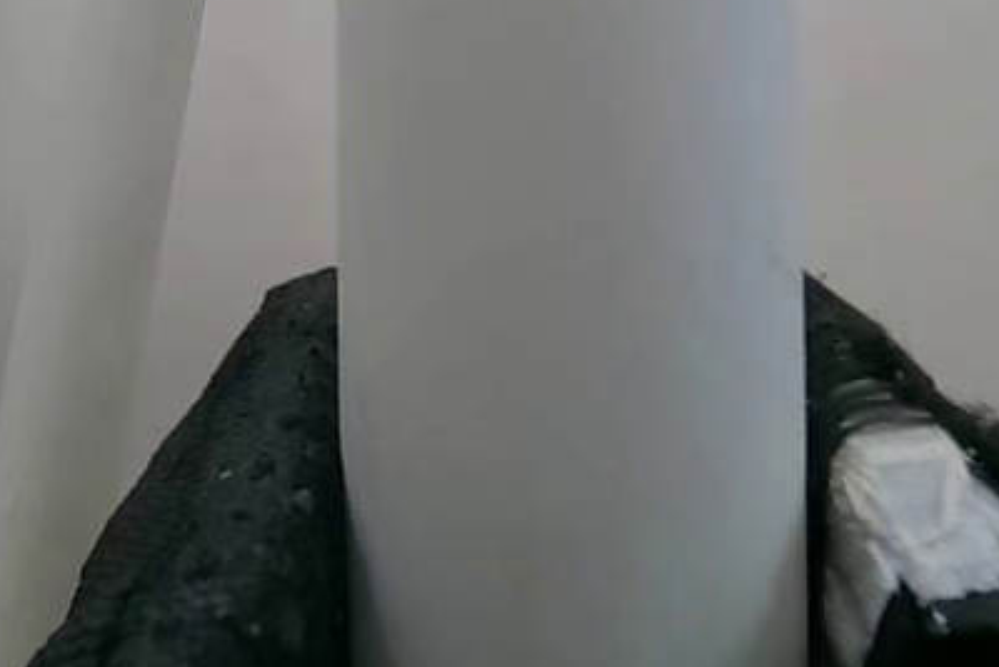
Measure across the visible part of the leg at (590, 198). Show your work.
True span ≈ 2.8 cm
Endpoints: (339, 205), (789, 194)
Span in pixels = √((789 - 339)² + (205 - 194)²) = 450 px
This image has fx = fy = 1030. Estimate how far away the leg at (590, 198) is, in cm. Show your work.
Depth = focal length · true span / span in pixels = 1030 · 2.8 / 450 = 6.4 cm
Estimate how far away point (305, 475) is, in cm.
6.4
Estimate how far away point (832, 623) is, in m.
0.064
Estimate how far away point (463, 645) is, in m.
0.062
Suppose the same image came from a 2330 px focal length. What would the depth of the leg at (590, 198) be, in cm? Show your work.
Depth = focal length · true span / span in pixels = 2330 · 2.8 / 450 = 14.5 cm
